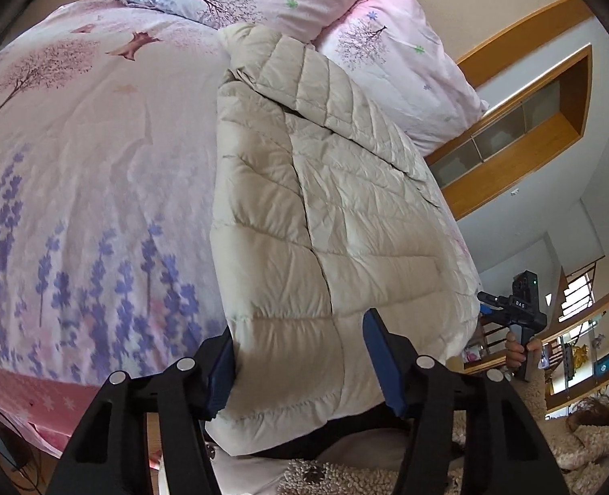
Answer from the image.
**How far is the point at (x=284, y=76) from where the picture was taken, in mm? Tell me briefly.**
About 217 mm.

**Could you estimate how far the cream quilted puffer jacket at (x=328, y=216) is from the camera, in mm? Tell me briefly.**
That's 163 mm.

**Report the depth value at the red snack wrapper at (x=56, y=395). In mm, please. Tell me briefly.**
There isn't a red snack wrapper in this view.

